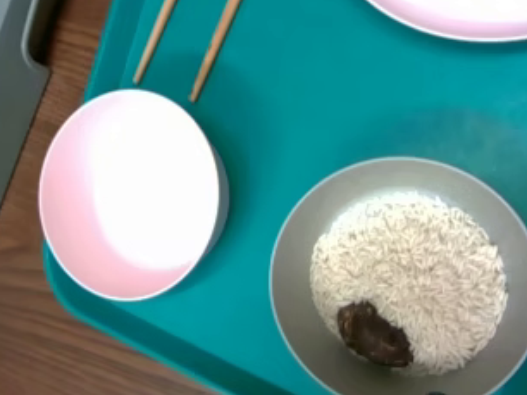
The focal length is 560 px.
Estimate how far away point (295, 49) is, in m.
0.324
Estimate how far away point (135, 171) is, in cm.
35.5
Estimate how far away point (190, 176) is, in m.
0.338
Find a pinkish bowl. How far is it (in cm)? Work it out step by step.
Position in the image: (135, 187)
Endpoints: (62, 127), (197, 263)
Size in pixels = √((197 − 62)² + (263 − 127)²) = 192 px
Real size ≈ 11.5 cm
Depth = focal length × real size ÷ size in pixels = 560 × 11.5 ÷ 192 = 33.5 cm
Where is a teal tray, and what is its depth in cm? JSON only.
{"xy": [338, 90], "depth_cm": 31.3}
